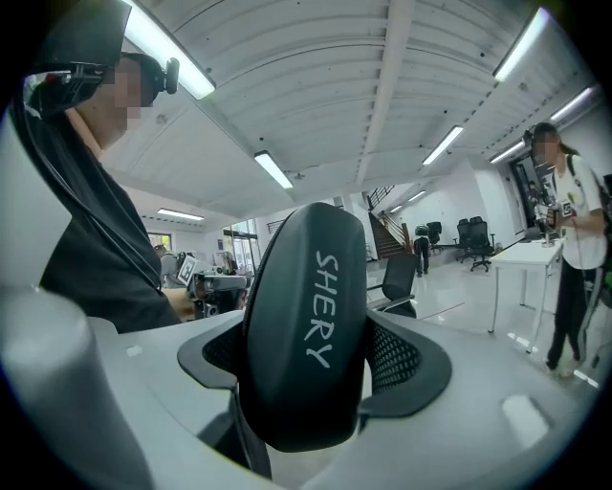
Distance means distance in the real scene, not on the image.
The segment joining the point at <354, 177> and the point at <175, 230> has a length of five hundred eighty-three centimetres.
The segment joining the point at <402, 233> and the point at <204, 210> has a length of six hundred sixty-one centimetres.
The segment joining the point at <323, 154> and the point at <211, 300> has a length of two hundred eighty-eight centimetres.
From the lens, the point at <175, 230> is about three hundred seventy-seven centimetres away.
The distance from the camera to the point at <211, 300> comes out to twenty-eight centimetres.
